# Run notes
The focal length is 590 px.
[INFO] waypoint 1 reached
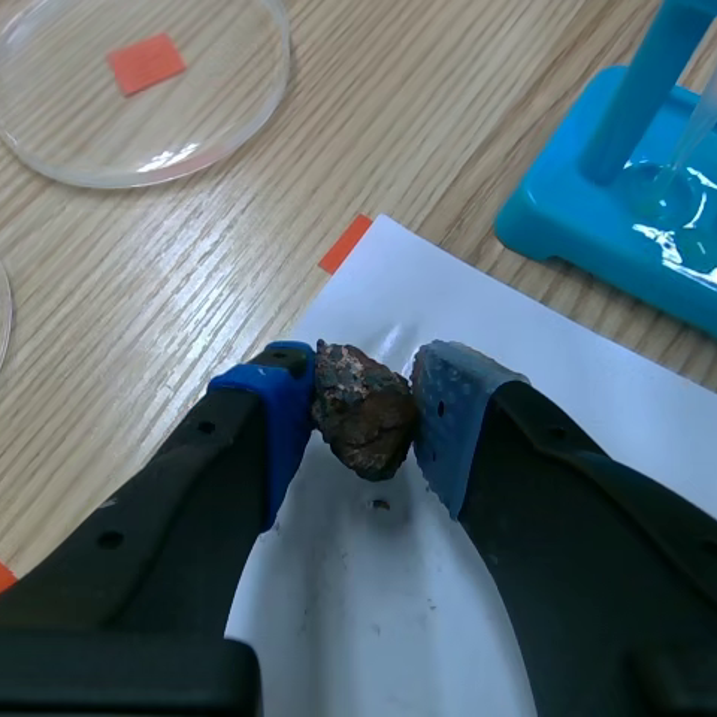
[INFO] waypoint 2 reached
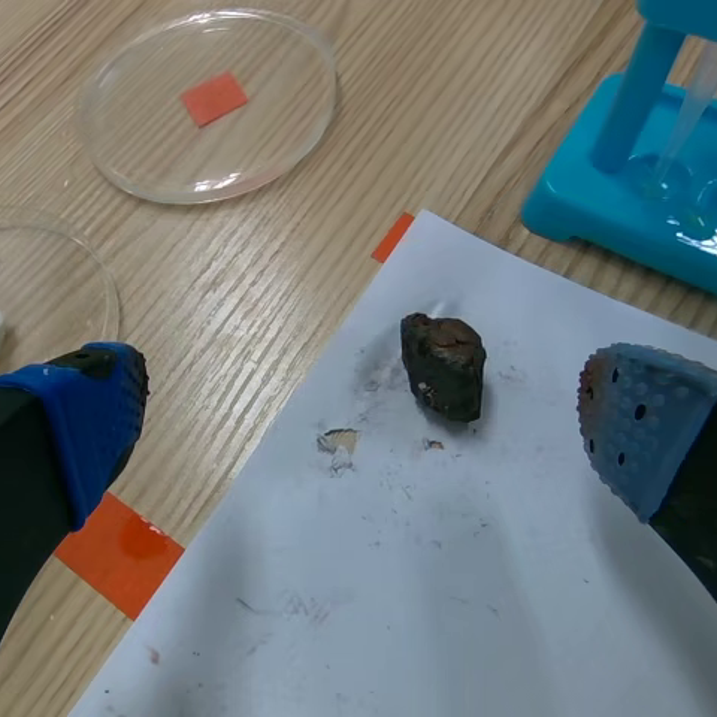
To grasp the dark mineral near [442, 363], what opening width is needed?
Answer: The dark mineral near [442, 363] is approximately 0.019 meters in width.
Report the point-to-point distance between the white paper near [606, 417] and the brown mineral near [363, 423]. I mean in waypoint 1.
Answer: The distance from the white paper near [606, 417] to the brown mineral near [363, 423] is 0.053 meters.
